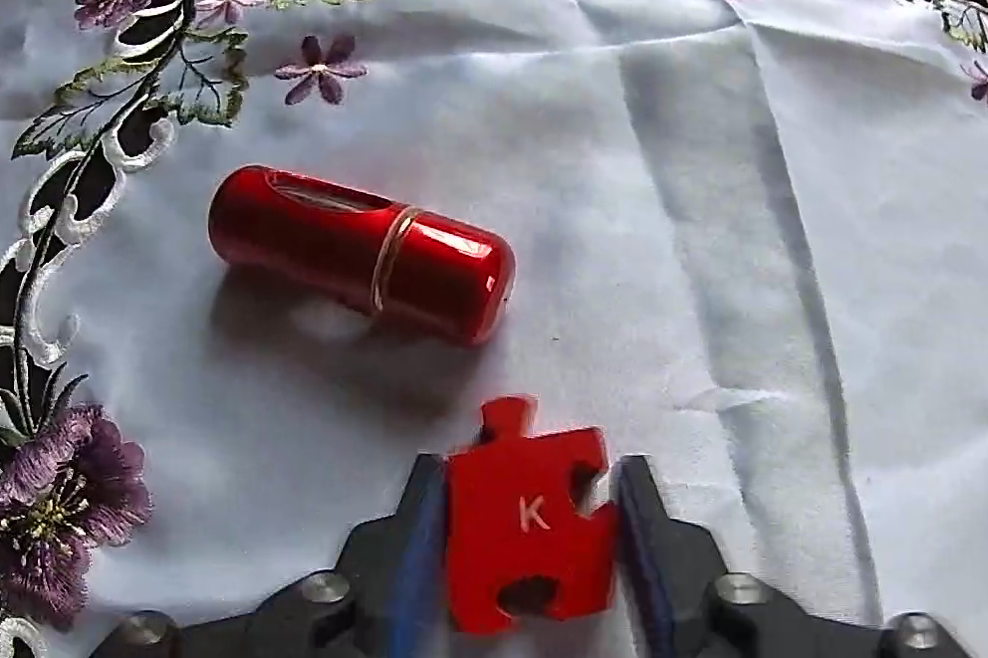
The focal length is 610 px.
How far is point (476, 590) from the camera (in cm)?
10.5
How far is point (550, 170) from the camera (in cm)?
15.9
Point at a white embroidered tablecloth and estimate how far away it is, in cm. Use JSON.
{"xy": [742, 231], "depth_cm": 15.5}
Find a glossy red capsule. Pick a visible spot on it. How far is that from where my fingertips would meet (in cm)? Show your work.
Where the fingertips would meet: pixel (534, 476), depth ≈ 12.9 cm
Glossy red capsule: pixel (359, 255), depth ≈ 12.3 cm
Ahead = object depth - fingertip depth = 12.3 - 12.9 = -0.6 cm
Right of the fingertips ≈ -3.7 cm
Down from the fingertips ≈ -4.7 cm
Straight-line distance = √(ahead² + right² + down²) = √((-0.6)² + (-3.7)² + (-4.7)²) = 6.0 cm
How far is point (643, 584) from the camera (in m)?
0.085
